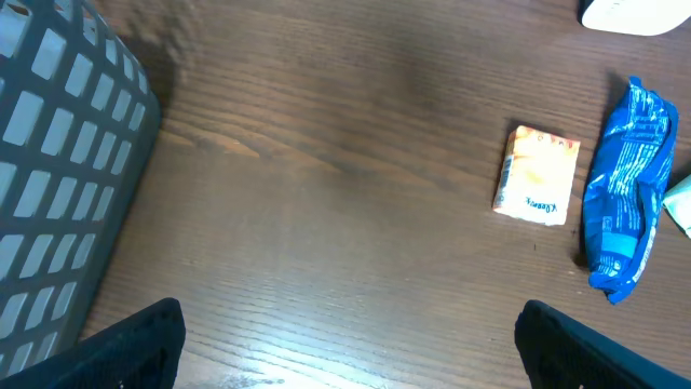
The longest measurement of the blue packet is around 17.2 cm.
